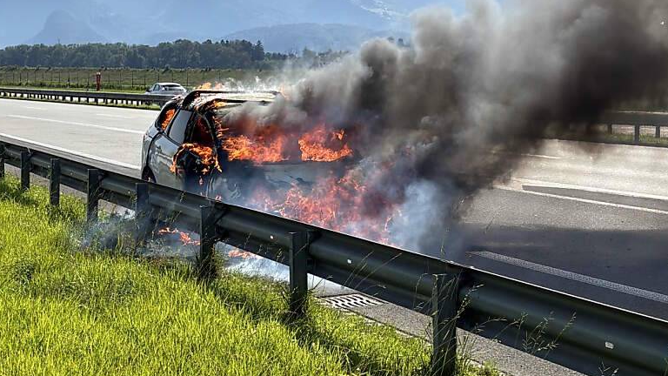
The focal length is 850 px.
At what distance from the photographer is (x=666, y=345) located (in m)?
3.59

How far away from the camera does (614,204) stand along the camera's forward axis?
464 inches

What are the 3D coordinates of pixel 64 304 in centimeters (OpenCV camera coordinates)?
(-190, 82, 606)

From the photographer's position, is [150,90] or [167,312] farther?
[150,90]

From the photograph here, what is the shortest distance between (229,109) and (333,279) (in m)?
3.83

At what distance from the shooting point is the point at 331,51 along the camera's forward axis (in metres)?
10.7

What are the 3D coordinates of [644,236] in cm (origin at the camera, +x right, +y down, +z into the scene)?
(351, 55, 952)

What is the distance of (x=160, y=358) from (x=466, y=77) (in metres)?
5.98

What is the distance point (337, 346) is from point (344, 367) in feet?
1.09

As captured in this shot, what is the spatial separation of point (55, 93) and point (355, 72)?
159 ft

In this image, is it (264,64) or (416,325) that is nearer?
(416,325)

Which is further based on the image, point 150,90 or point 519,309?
point 150,90

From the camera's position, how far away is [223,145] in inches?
336

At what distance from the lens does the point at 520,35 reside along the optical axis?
9.77 metres

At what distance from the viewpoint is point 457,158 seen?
9.72 metres

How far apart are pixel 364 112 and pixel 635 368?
589 cm

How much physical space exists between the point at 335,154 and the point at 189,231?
1917mm

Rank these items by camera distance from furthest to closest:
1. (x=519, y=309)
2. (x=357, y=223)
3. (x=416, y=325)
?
(x=357, y=223) > (x=416, y=325) > (x=519, y=309)

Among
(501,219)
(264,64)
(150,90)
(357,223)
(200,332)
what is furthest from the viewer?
(150,90)

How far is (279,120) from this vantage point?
8647 millimetres

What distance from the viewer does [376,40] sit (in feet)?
32.9

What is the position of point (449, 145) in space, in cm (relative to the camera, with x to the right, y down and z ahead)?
(132, -48, 966)

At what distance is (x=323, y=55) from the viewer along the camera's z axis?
34.5 feet
